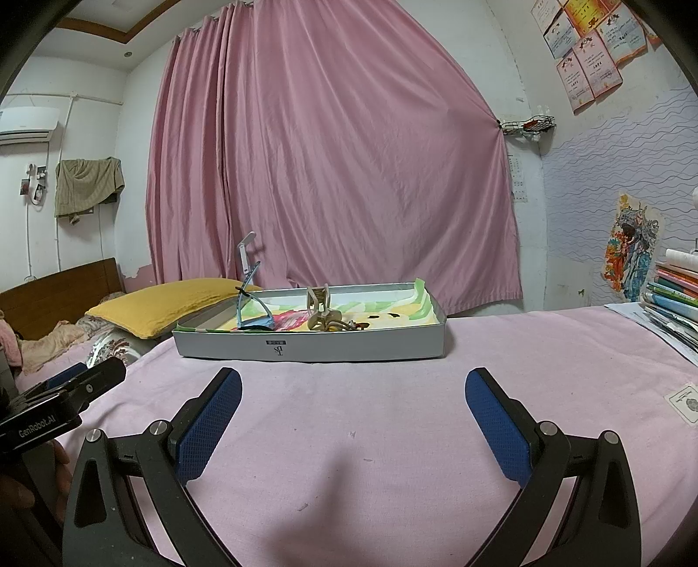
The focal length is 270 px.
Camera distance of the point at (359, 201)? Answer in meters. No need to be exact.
1.35 m
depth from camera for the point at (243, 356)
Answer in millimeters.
290 mm
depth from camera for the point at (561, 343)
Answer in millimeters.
244 mm
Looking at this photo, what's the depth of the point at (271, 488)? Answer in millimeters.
126 mm
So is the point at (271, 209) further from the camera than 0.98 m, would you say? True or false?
true
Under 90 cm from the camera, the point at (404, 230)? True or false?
false
